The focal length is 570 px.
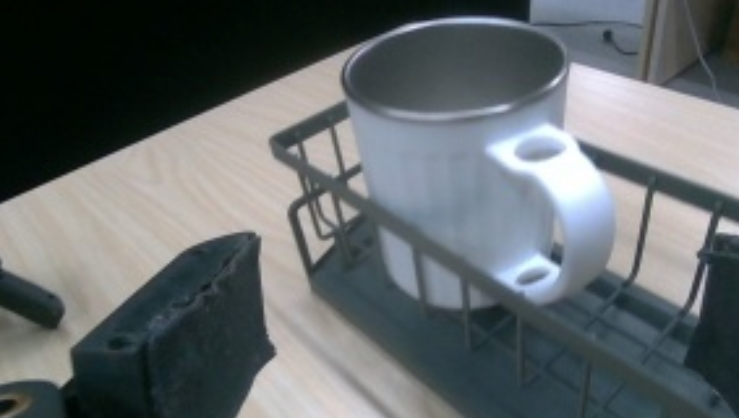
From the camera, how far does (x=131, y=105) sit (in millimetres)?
1035

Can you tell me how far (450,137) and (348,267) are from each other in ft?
0.507

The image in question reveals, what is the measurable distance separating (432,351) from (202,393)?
0.684ft

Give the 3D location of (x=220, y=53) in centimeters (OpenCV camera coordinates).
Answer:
(-27.2, -28.7, 108.9)

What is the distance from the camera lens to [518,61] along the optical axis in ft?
0.784

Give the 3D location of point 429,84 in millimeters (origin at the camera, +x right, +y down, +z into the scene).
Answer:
(28, -56, 256)

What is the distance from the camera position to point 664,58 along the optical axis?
164.4 cm

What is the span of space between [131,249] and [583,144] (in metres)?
0.308

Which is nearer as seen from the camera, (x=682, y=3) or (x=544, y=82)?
(x=544, y=82)

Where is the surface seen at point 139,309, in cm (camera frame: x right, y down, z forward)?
(-2.8, 1.2, 7.2)

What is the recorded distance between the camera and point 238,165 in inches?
18.50

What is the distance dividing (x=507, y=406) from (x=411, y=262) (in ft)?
0.251

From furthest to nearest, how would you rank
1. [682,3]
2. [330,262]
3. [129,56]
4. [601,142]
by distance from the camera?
[682,3] > [129,56] > [601,142] > [330,262]

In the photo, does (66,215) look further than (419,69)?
Yes

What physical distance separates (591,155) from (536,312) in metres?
0.094

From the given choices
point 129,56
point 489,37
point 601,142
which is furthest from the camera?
point 129,56

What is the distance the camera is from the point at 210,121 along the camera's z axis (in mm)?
537

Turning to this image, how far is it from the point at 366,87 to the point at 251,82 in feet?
3.175

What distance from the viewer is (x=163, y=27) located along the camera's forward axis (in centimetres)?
100.9

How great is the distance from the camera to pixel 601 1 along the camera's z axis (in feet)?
7.681

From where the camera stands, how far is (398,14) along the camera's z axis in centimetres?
129.9

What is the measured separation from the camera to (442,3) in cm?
136.7

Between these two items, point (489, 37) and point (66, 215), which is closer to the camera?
point (489, 37)
